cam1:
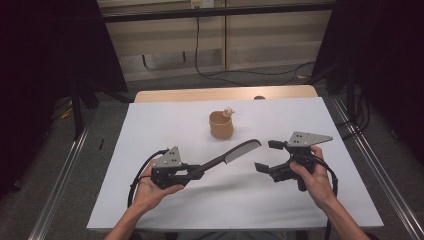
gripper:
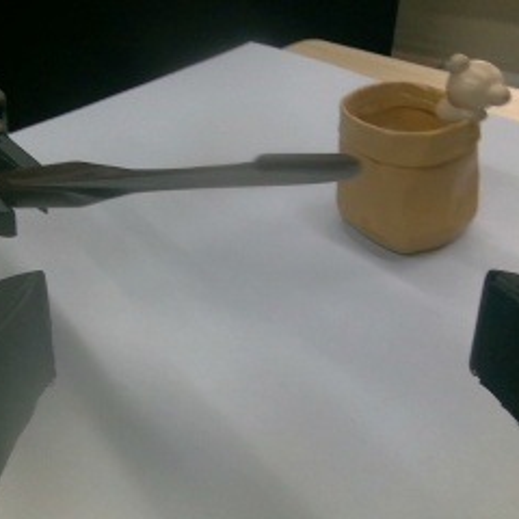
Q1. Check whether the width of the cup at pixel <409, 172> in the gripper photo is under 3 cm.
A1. no

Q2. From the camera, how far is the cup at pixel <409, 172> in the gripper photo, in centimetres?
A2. The depth is 24.9 cm.

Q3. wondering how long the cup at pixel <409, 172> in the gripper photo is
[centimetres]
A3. Roughly 10.7 cm.

